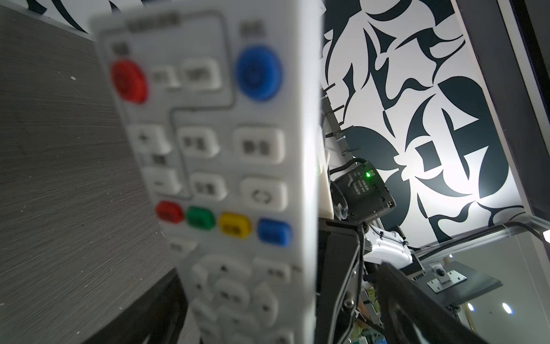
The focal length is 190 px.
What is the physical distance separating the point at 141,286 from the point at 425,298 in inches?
16.73

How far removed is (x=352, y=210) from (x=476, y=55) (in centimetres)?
80.2

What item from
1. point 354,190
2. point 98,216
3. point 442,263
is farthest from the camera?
point 442,263

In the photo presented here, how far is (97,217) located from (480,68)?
108.6cm

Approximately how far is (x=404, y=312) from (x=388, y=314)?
1.3cm

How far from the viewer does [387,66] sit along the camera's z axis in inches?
26.90

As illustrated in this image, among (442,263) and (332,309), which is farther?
(442,263)

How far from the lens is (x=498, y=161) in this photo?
2.215ft

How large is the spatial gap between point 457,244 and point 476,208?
14.2cm

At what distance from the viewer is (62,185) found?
0.954 ft

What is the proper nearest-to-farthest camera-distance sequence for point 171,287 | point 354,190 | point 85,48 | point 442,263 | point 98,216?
point 171,287, point 354,190, point 98,216, point 85,48, point 442,263

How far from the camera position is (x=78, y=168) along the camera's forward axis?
317 mm

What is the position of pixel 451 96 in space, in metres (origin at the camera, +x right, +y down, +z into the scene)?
(0.585, -0.219, 0.667)

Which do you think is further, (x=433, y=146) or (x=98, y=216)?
(x=433, y=146)

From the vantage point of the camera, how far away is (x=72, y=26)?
42.7 cm

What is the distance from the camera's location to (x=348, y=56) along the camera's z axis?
697mm

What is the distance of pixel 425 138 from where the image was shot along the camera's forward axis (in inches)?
27.61

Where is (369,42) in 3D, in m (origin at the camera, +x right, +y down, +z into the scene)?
(0.310, -0.402, 0.680)

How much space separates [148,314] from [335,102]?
75.7 centimetres

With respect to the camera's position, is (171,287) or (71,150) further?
(71,150)

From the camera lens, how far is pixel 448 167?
705 mm

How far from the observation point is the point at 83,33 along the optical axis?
44.1cm

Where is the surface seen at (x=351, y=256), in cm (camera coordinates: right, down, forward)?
(4.4, 5.5, 12.2)
